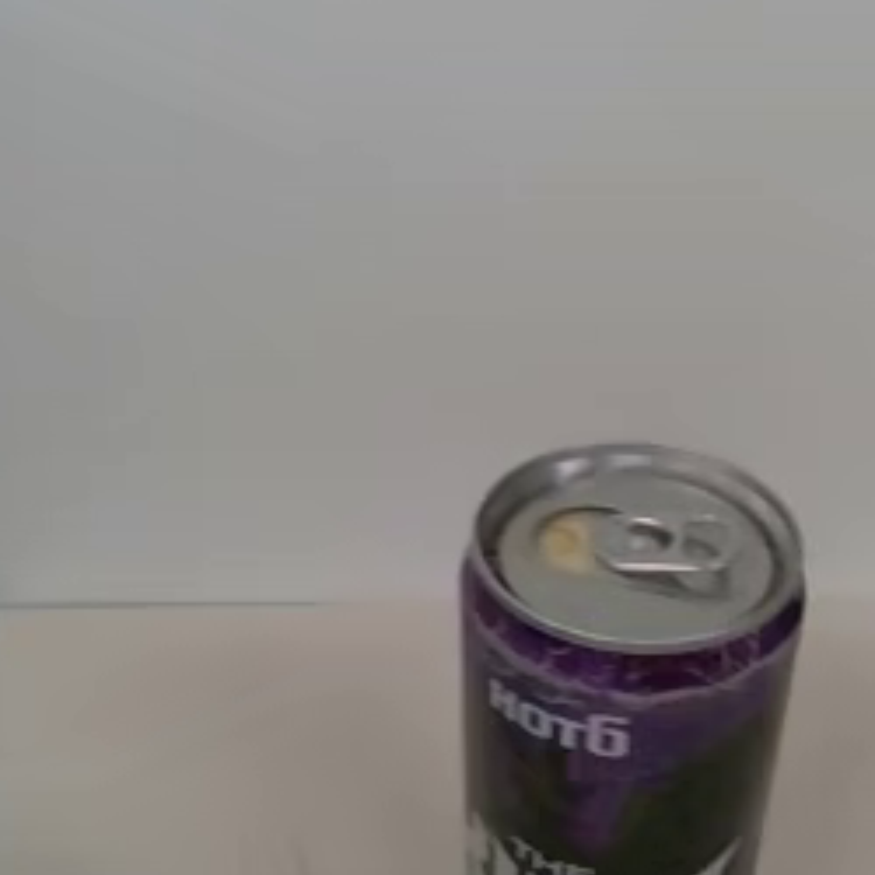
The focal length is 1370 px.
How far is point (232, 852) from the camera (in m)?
0.359
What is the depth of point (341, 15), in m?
0.331
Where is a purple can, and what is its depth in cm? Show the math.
Location: (624, 838)
Endpoints: (467, 806), (764, 806)
Span in pixels = 764 − 467 = 297 px
Actual span ≈ 5.2 cm
Depth = focal length × actual span / span in pixels = 1370 × 5.2 / 297 = 24.0 cm
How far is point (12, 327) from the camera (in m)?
0.376
